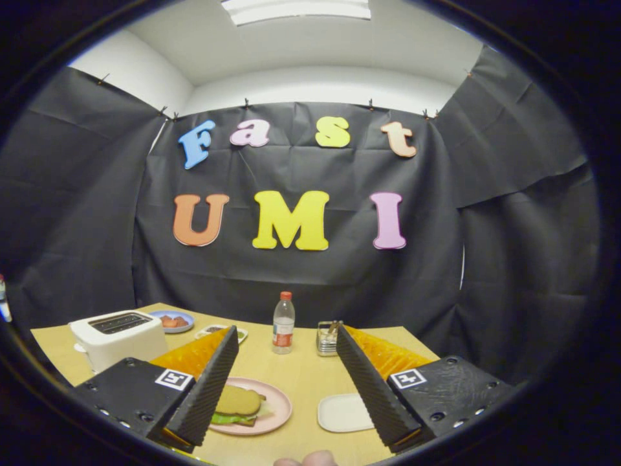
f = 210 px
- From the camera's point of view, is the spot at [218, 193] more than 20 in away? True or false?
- True.
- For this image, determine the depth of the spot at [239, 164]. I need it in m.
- 1.021 m.
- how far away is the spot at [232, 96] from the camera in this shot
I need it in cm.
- 111.8 cm.
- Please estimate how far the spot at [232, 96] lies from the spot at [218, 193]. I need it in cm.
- 92.1 cm.
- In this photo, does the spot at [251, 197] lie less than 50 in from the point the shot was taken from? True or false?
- True.
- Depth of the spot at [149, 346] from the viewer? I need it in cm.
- 26.4 cm.
